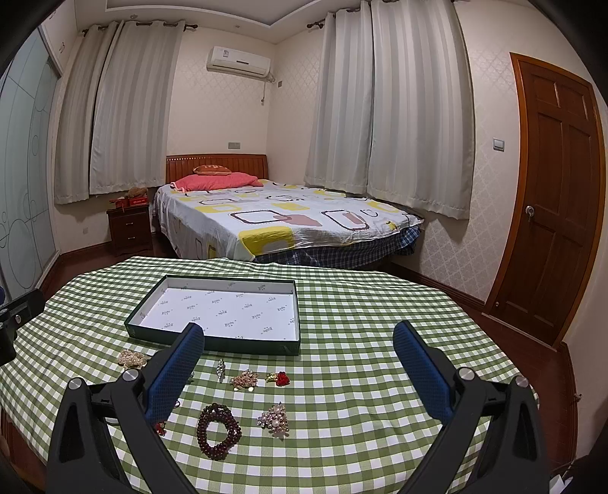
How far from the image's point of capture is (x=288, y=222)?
94.9cm

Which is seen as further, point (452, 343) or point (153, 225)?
point (153, 225)

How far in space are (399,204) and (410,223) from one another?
23.6 centimetres

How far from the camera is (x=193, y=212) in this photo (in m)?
1.134

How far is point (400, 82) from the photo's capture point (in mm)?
1326

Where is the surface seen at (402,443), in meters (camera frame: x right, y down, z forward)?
(0.138, 0.237, 0.209)

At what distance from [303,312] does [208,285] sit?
0.240 m

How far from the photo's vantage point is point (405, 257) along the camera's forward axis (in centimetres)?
178.8

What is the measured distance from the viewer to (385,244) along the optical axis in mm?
1350

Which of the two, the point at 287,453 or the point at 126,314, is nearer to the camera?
the point at 287,453

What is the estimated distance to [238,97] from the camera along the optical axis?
241.8 centimetres

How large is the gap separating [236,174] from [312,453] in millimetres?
2545

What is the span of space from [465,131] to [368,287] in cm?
143.4

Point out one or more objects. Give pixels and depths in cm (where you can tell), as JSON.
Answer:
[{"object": "pearl brooch", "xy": [274, 419], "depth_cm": 24.2}, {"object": "dark red bead bracelet", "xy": [219, 429]}, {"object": "empty green tray", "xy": [213, 344], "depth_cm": 35.4}]

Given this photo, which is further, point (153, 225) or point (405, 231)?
point (153, 225)

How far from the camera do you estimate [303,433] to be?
235 mm

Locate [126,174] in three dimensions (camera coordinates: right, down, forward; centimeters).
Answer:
(-180.4, -91.9, 186.3)

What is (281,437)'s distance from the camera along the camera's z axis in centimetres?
22.8
